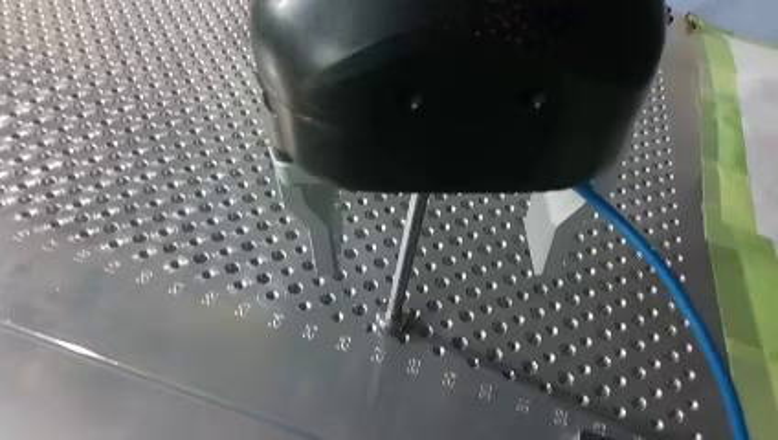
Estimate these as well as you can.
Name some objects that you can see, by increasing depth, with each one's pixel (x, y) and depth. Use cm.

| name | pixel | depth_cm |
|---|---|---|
| silver metal rod | [417, 202] | 25.2 |
| green tape | [744, 263] | 39.6 |

